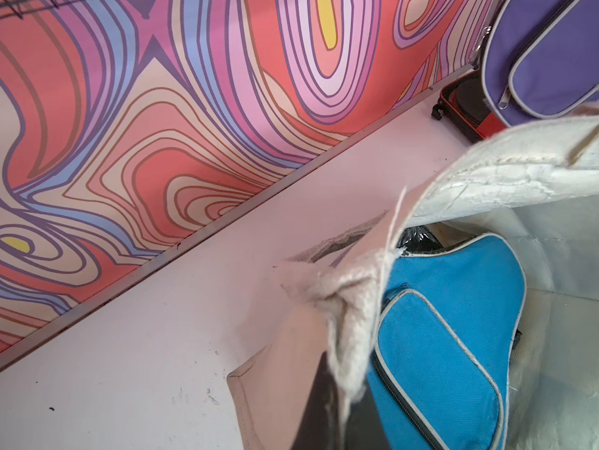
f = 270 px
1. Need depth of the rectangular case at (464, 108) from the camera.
around 20.6 in
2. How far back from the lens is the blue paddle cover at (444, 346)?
around 9.2 in
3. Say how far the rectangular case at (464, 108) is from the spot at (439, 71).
around 6.2 in
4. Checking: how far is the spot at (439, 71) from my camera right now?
around 24.3 in
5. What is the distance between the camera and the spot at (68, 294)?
around 18.5 in
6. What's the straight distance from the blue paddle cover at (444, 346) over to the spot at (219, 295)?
around 13.0 in
